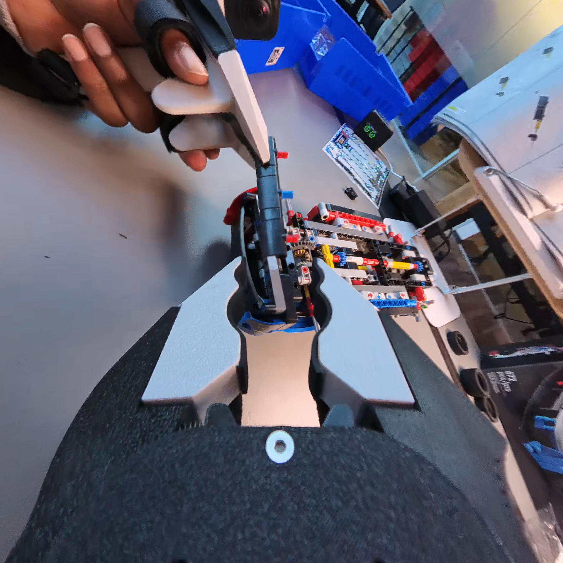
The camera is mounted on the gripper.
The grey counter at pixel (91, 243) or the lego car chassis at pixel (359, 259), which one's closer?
grey counter
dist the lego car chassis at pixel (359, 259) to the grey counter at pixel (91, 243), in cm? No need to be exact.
22
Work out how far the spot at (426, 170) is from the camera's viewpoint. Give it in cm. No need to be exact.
391
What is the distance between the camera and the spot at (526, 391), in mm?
396
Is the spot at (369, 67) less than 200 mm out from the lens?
No.
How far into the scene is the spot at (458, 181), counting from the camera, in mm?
4892
